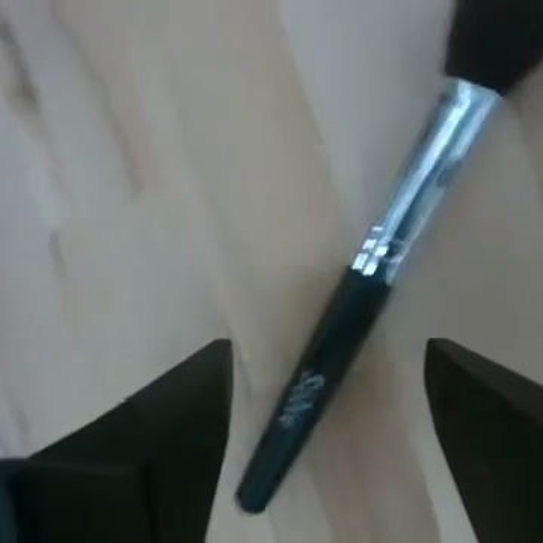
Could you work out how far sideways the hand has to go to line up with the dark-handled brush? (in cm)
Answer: 3.5 cm right to line up with the dark-handled brush.
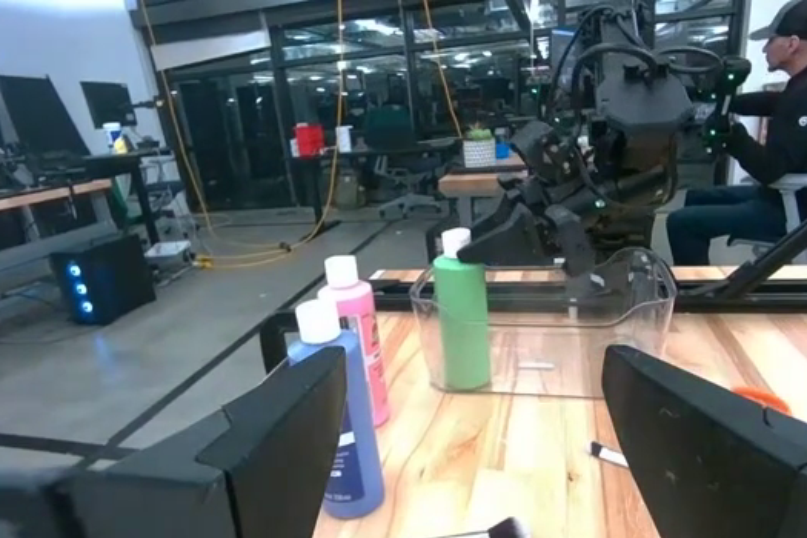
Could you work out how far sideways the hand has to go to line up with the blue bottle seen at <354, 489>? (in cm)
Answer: 7.2 cm left to line up with the blue bottle seen at <354, 489>.
